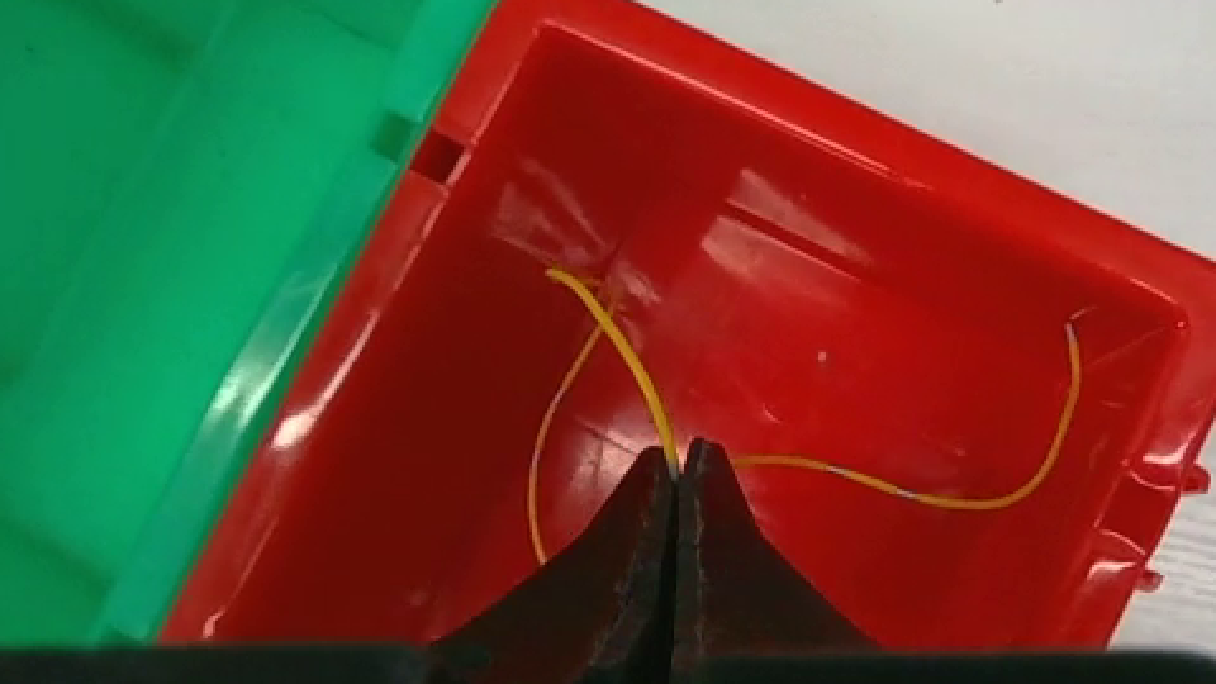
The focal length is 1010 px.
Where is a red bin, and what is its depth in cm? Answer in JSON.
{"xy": [969, 168], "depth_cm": 15.0}
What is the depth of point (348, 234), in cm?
15.2
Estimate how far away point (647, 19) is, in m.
0.153
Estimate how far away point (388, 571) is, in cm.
18.9
